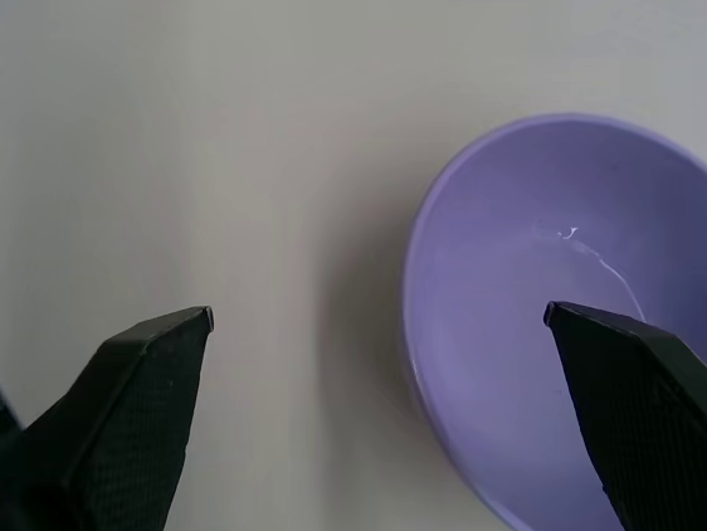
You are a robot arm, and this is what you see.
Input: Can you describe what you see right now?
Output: I see a shiny purple bowl on a plain off-white surface, partly cut off at the right of the view, with my two black gripper fingers in the foreground.
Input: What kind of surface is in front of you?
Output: It is a plain, smooth, off-white surface.
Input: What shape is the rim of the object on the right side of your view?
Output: Its rim is round.
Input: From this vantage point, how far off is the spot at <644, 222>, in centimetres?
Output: The range from the camera to the spot at <644, 222> is 18.4 cm.
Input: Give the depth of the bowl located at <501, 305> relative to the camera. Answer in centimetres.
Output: The photo places the bowl located at <501, 305> at a depth of 18.5 cm.
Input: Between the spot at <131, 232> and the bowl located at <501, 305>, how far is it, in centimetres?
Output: In the real scene, the bowl located at <501, 305> and the spot at <131, 232> are separated by 13.7 cm, point to point.
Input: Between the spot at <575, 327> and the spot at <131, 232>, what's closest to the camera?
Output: When the spot at <575, 327> and the spot at <131, 232> are compared by distance to the camera, the closer is the spot at <575, 327>.
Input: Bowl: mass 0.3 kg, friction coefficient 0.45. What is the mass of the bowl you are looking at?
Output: The bowl's mass is 0.3 kg.
